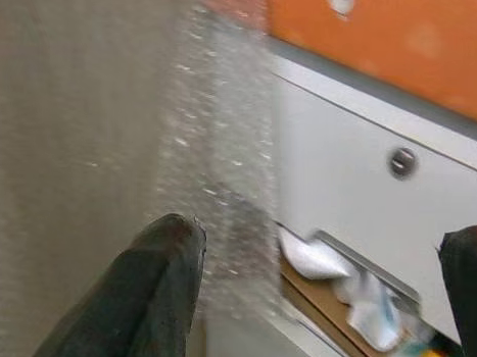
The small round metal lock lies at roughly twenty-eight centimetres from the camera.
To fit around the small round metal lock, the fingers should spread two centimetres.
